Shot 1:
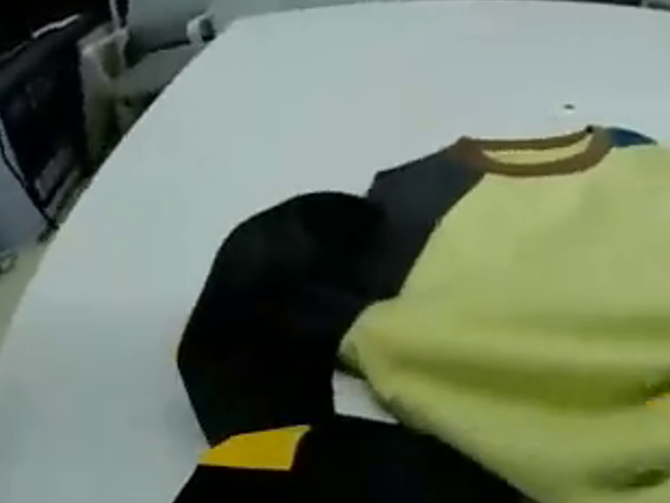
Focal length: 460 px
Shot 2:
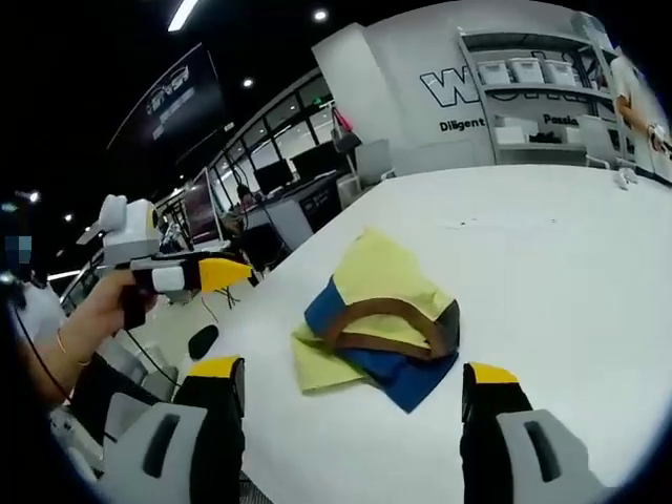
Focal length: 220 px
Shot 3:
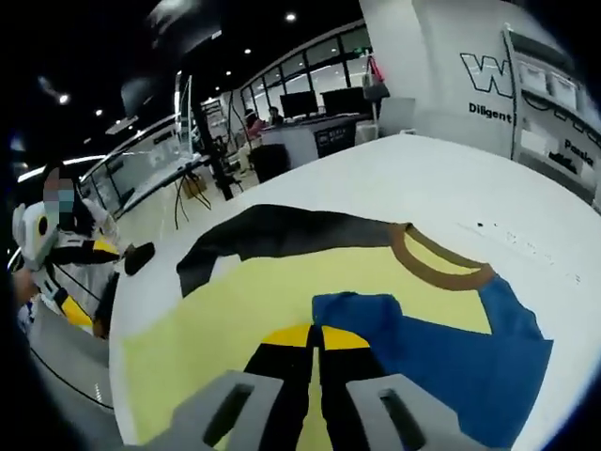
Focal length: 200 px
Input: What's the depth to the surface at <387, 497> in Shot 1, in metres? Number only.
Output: 0.163
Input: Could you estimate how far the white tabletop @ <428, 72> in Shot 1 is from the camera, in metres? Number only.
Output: 0.502
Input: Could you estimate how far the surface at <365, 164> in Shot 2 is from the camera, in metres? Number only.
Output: 2.280
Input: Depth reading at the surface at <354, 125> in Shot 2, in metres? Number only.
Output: 2.294
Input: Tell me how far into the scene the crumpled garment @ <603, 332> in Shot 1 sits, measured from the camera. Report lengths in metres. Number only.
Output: 0.182
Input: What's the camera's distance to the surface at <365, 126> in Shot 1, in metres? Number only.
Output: 0.410
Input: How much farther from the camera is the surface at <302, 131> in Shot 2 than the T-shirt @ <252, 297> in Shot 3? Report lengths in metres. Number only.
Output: 3.224
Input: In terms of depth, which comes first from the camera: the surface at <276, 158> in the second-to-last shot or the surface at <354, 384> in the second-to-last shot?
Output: surface at <354, 384> in the second-to-last shot
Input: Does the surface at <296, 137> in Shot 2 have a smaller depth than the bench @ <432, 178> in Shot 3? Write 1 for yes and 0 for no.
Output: 0
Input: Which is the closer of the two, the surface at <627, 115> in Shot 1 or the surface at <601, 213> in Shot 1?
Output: surface at <601, 213> in Shot 1
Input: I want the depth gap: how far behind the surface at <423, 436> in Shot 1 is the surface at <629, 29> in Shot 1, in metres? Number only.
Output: 0.460
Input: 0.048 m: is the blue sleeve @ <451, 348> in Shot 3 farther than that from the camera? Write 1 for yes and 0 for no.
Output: 1
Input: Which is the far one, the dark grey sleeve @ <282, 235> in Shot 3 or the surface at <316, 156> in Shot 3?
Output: surface at <316, 156> in Shot 3
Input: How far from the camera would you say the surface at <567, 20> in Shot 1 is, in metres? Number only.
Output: 0.683
